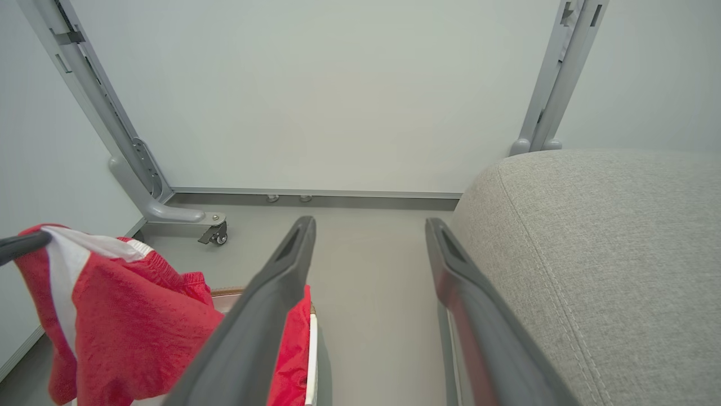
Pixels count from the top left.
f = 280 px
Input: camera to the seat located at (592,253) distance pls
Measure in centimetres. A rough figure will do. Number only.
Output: 23
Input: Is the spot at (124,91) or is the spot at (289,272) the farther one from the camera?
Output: spot at (124,91)
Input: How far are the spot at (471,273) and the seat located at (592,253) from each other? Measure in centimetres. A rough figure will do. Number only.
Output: 22
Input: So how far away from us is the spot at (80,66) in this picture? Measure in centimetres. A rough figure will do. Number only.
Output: 55
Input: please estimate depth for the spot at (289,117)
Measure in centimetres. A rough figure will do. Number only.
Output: 64
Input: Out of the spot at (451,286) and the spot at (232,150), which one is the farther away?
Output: spot at (232,150)
